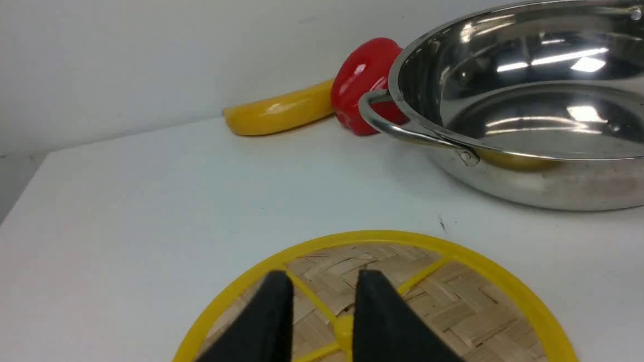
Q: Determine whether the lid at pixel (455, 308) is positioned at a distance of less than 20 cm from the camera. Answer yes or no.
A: no
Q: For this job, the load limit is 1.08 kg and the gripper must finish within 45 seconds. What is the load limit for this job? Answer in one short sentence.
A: The load limit is 1.08 kg.
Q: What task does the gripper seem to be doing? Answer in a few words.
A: Reaching for the round woven lid
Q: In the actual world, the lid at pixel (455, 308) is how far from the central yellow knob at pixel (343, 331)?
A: 6.6 cm
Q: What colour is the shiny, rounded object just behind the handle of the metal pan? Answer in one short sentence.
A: The object is red.
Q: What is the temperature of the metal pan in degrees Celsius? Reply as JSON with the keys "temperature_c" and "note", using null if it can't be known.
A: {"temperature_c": null, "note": "The pan's temperature can't be told from a photo."}
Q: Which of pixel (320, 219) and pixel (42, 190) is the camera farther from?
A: pixel (42, 190)
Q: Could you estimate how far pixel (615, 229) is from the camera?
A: 35.7 cm
